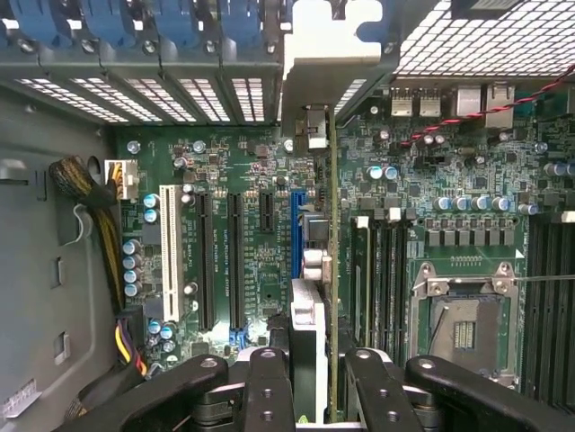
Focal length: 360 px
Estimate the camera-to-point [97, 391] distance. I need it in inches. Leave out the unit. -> 6.9
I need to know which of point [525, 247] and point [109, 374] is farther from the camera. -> point [525, 247]
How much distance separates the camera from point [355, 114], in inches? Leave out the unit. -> 9.0
